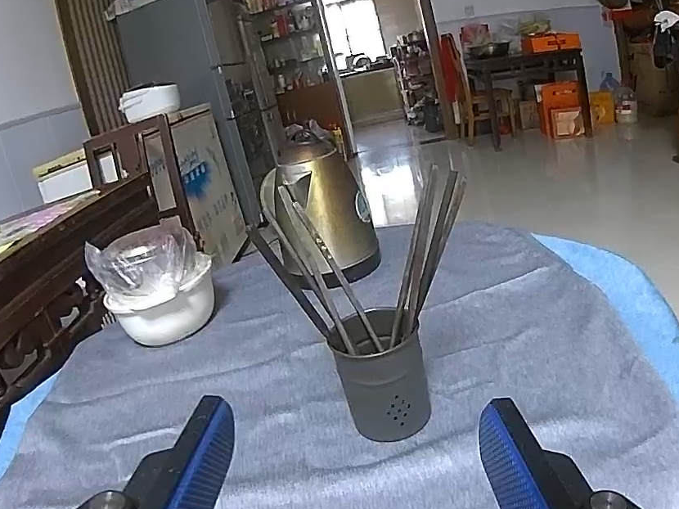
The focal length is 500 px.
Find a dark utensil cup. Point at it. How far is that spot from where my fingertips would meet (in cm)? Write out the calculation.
Where the fingertips would meet: at (355, 409), depth ≈ 12.9 cm
Dark utensil cup: at (386, 389), depth ≈ 40.7 cm
Ahead = object depth − fingertip depth = 40.7 − 12.9 = 27.8 cm
Right of the fingertips ≈ 2.8 cm
Down from the fingertips ≈ 6.1 cm
Straight-line distance = √(ahead² + right² + down²) = √(27.8² + 2.8² + 6.1²) = 28.6 cm
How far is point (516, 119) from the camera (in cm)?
422.0
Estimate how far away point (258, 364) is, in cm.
59.9
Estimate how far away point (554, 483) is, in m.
0.08
